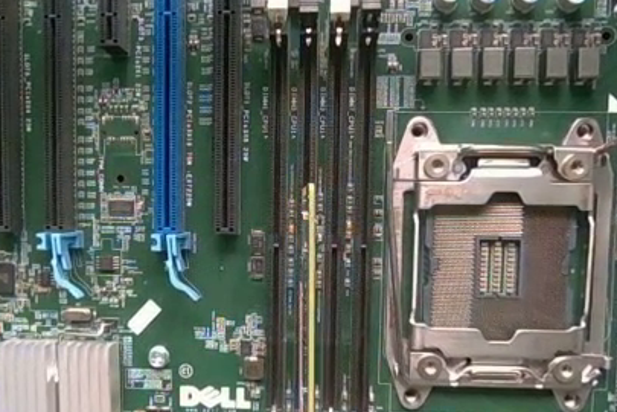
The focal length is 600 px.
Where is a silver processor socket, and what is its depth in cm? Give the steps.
Location: (501, 261)
Opposite edges: (495, 387), (502, 146)
Span in pixels = sqrt((502 - 495)^2 + (387 - 146)^2) = 241 px
True span: about 8.3 cm
Distance = focal length * true span / span in pixels = 600 * 8.3 / 241 = 20.7 cm
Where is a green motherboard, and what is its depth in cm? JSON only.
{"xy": [156, 122], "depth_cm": 21.0}
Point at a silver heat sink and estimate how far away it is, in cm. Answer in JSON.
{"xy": [58, 395], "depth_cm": 22.0}
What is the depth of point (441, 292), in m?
0.21
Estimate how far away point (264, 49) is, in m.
0.21
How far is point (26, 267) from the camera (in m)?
0.23
